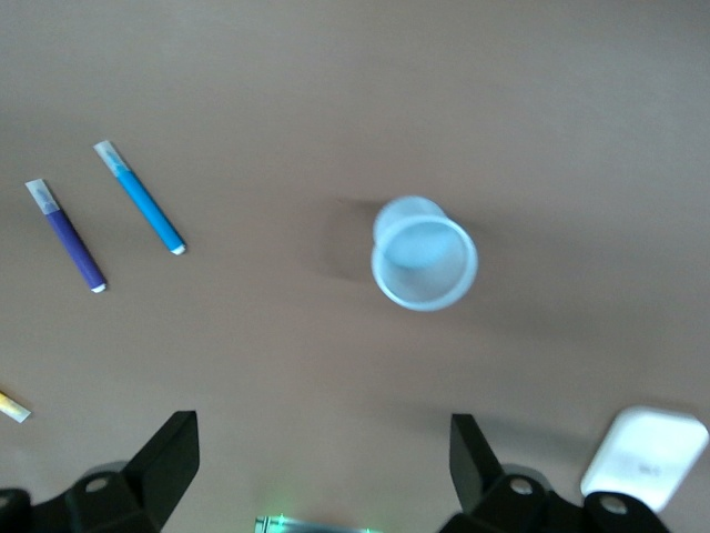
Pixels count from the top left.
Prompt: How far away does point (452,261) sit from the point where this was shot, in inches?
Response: around 17.4in

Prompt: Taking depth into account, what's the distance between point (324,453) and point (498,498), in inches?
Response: around 21.0in

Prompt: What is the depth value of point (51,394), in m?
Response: around 0.552m

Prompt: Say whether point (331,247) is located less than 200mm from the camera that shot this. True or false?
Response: false

